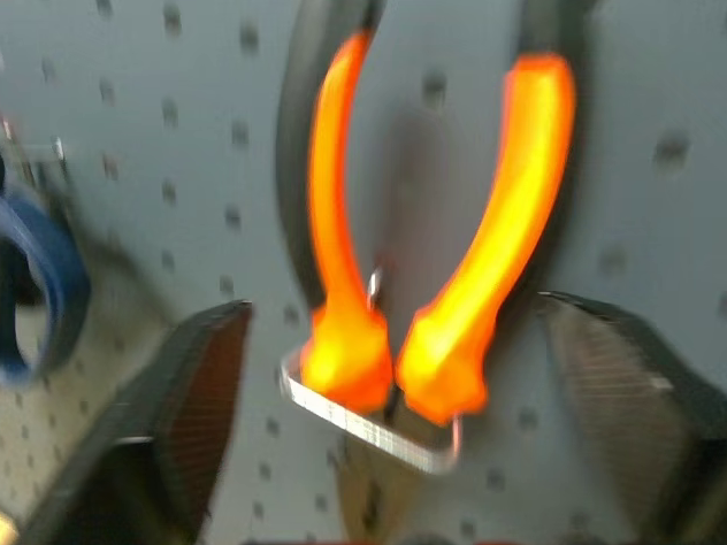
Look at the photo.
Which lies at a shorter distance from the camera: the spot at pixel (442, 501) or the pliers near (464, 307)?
pliers near (464, 307)
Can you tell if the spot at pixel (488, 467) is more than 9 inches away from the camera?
No
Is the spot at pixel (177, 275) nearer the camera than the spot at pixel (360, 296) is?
No
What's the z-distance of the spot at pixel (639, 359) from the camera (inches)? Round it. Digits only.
3
